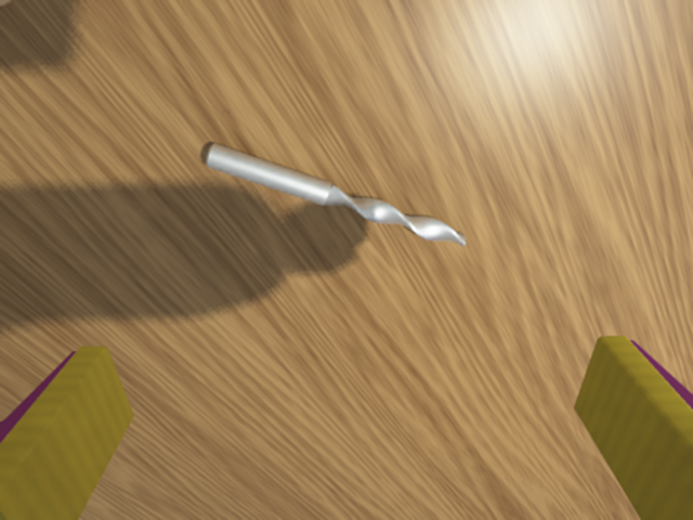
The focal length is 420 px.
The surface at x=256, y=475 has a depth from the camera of 274 millimeters.
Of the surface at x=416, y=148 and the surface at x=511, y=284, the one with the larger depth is the surface at x=511, y=284.
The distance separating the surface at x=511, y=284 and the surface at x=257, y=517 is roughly 245 millimeters.
